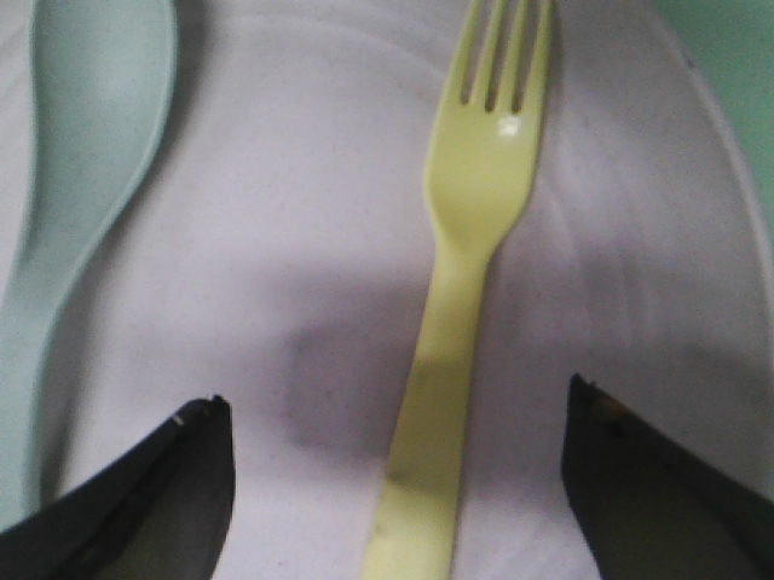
Q: How far must the end effector travel sideways and vertically to aim directly at the fork near (466, 302) in centimetres?
A: Right by 1.6 centimetres; up by 1.6 centimetres.
Q: how much further does the gripper need to advance to be level with the fork near (466, 302)
Report lengths in centimetres.
A: 3.0 centimetres.
